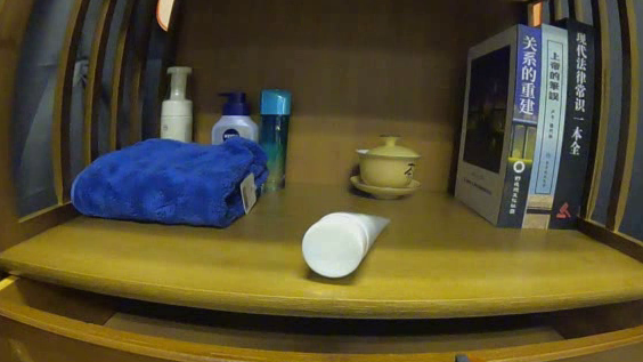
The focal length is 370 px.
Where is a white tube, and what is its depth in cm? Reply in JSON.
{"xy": [340, 238], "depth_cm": 22.2}
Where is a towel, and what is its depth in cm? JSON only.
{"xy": [162, 181], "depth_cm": 29.2}
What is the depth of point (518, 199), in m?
0.379
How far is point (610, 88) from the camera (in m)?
0.329
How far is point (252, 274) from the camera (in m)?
0.228
